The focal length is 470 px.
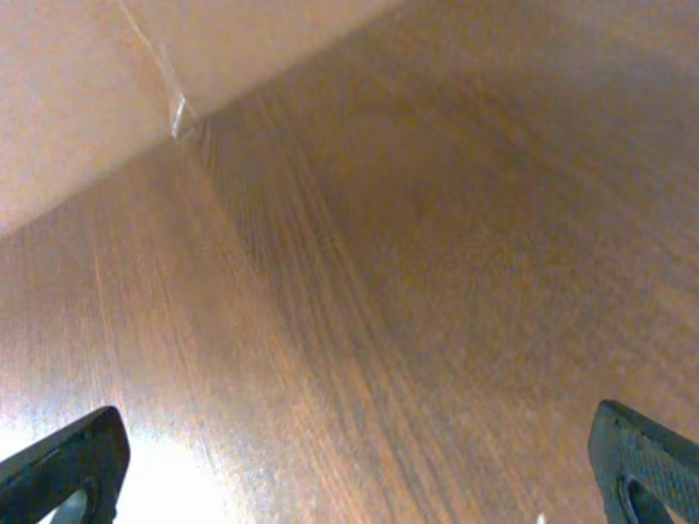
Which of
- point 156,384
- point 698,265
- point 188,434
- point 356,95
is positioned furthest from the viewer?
point 356,95

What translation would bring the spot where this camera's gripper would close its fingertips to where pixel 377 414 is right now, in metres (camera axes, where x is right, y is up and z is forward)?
(0.011, -0.035, 0.120)

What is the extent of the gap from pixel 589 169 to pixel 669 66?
106mm

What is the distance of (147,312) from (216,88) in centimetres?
22.0

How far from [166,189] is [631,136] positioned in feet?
1.07

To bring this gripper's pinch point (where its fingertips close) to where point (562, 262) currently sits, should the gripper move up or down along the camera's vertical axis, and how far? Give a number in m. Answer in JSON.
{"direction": "up", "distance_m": 0.034}

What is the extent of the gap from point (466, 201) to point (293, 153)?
0.14m

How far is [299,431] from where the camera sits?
0.727 feet

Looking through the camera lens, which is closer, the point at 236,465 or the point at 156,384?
the point at 236,465

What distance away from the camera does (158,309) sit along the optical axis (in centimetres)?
29.9

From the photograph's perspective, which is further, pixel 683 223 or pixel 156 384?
pixel 156 384

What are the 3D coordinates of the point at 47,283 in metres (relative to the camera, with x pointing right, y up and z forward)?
(-0.222, -0.016, 0.351)

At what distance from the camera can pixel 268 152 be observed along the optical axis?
36.8 centimetres

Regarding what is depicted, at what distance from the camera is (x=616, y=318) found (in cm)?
20.8

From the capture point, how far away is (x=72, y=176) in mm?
405

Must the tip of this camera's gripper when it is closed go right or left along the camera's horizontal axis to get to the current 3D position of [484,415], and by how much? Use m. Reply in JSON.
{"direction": "right", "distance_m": 0.056}

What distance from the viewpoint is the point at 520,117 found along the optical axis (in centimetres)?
30.6

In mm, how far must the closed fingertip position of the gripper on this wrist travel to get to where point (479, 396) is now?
126

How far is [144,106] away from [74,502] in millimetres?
381

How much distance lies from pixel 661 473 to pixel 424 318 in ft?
0.55

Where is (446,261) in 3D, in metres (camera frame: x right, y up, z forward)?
(0.053, 0.000, 0.256)

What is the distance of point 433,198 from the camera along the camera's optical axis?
287 mm

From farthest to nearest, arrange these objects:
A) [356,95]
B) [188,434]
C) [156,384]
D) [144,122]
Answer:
[144,122] → [356,95] → [156,384] → [188,434]

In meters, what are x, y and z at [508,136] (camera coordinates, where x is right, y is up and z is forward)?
(0.102, 0.081, 0.299)

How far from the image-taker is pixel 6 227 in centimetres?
40.3

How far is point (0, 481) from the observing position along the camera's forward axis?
66 mm

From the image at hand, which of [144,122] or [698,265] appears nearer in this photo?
[698,265]
